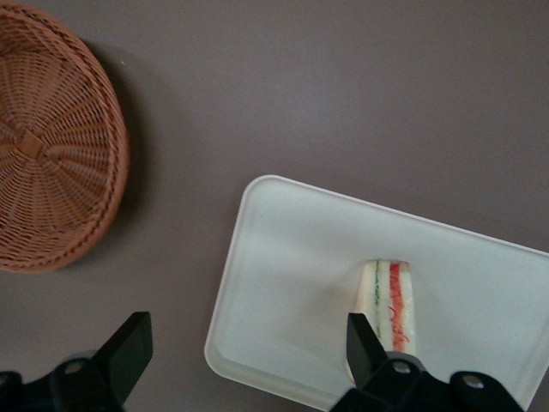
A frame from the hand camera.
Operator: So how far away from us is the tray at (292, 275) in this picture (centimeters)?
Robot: 39.8 cm
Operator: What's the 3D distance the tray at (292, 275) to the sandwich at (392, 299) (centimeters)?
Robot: 11.6 cm
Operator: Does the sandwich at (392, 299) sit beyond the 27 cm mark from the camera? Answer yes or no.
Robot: Yes
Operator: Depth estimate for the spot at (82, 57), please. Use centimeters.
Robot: 33.5 cm
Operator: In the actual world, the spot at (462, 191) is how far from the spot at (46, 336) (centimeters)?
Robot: 57.0 cm
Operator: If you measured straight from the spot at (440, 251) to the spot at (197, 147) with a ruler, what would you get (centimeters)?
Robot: 30.0 cm
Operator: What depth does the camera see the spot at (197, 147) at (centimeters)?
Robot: 39.0 cm
